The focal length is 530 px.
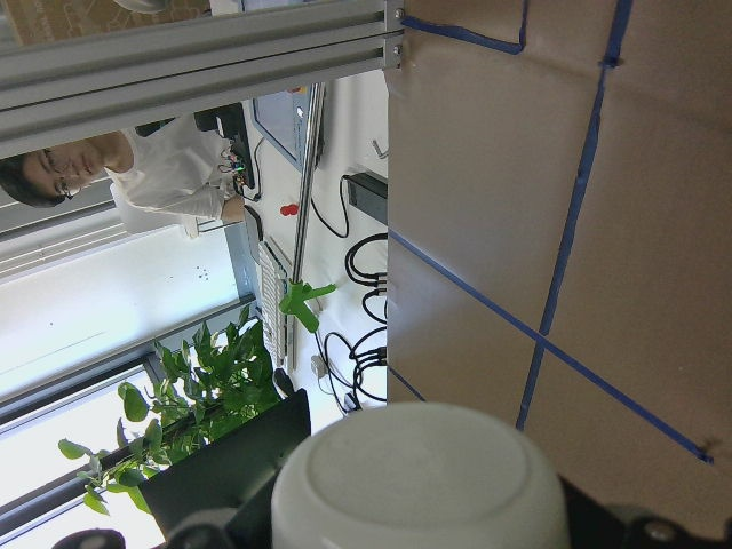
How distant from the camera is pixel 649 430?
0.44 metres

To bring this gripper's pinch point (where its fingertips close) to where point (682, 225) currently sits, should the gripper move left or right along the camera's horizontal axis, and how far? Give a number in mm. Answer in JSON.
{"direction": "right", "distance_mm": 196}

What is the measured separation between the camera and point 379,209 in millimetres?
744

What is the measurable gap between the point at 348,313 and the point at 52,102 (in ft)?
2.38

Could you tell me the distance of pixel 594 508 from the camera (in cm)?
11.3

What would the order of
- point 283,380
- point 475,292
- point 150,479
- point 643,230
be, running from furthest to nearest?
point 283,380 → point 150,479 → point 475,292 → point 643,230

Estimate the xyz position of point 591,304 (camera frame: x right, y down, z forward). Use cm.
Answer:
(18.4, 2.5, 43.8)

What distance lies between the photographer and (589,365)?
466 mm

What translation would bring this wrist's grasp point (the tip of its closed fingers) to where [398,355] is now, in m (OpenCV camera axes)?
(0.031, 0.058, 0.603)

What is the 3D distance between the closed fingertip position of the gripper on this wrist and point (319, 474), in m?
0.05

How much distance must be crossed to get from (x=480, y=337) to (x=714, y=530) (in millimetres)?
260

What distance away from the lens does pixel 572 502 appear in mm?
115

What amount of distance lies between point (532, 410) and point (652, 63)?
354 mm

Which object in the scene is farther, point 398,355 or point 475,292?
point 398,355

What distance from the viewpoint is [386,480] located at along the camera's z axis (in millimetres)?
109

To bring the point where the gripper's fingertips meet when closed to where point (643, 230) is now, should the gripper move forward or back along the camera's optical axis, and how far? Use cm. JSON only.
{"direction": "forward", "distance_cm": 21.6}

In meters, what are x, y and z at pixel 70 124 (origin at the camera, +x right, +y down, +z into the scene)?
(-0.206, -0.104, 0.367)

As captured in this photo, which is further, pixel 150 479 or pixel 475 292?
pixel 150 479

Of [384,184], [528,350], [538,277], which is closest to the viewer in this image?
[538,277]

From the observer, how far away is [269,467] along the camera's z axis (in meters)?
1.02

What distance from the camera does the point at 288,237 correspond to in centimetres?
114.2

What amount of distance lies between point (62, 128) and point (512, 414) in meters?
0.50

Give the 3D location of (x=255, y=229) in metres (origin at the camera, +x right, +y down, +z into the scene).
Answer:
(-0.273, -0.109, 1.287)

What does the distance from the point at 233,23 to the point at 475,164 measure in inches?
9.27

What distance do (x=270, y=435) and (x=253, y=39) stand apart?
747 millimetres

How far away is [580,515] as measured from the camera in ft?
0.36
